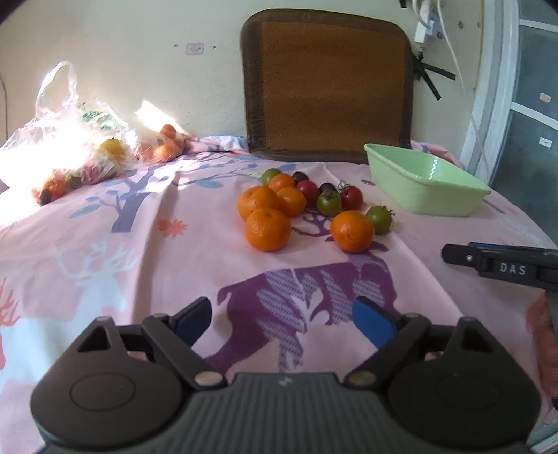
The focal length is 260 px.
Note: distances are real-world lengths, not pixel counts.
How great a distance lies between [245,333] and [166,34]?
21.12 inches

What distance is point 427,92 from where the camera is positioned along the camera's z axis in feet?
1.693

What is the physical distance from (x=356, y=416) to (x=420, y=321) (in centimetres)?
5.5

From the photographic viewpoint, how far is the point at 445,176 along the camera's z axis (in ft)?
1.291

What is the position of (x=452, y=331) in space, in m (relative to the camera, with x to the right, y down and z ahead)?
(0.062, 0.033, 0.078)

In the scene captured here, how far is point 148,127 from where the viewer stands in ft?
1.428

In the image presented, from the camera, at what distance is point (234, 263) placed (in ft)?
0.675

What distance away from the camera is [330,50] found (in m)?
0.419

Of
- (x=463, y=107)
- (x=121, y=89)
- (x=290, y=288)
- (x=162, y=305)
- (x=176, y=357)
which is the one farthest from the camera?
(x=463, y=107)

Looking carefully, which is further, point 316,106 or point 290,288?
point 316,106

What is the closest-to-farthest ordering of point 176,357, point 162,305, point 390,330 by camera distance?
1. point 176,357
2. point 390,330
3. point 162,305

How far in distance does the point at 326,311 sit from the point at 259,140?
42.6 cm

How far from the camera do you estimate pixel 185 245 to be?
0.219 metres

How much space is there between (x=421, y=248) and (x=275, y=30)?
461 mm

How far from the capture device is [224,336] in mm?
151

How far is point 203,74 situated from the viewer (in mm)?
418

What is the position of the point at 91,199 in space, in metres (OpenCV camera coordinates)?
(-0.259, -0.054, 0.273)

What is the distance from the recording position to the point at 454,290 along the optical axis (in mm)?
200

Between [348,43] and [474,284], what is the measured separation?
1.631 feet

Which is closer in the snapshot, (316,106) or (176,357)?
(176,357)

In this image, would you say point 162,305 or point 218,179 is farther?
point 218,179

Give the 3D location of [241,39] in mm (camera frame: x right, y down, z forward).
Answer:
(-86, -385, 383)

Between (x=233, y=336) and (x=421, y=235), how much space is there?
0.753ft
